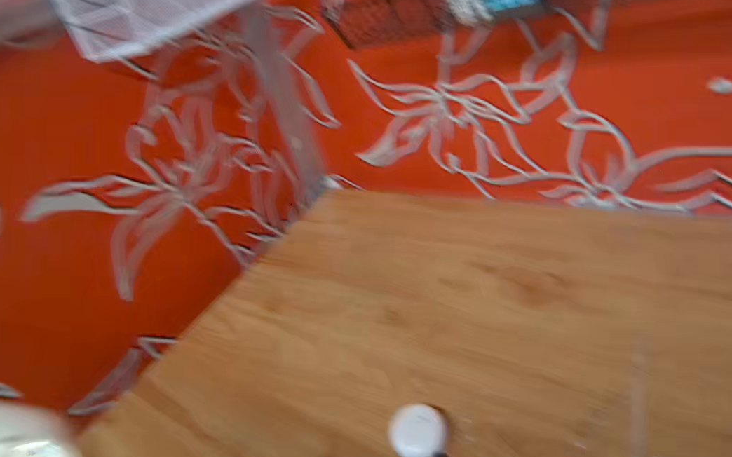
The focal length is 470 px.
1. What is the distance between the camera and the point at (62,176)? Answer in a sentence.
The range from the camera to the point at (62,176) is 0.585 m.
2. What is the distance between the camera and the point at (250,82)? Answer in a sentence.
The range from the camera to the point at (250,82) is 0.809 m.
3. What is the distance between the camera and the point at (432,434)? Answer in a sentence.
The range from the camera to the point at (432,434) is 0.423 m.
